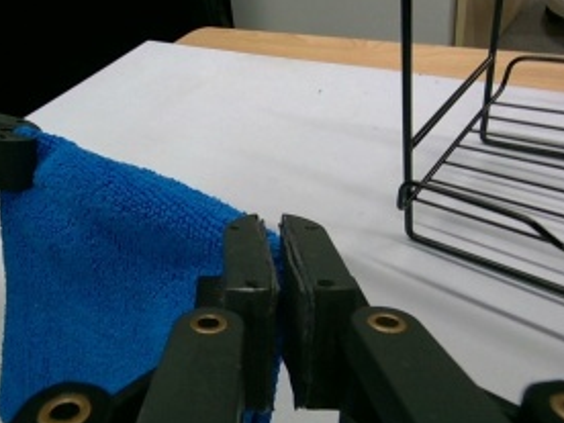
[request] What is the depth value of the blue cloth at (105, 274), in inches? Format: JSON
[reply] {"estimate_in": 6.1}
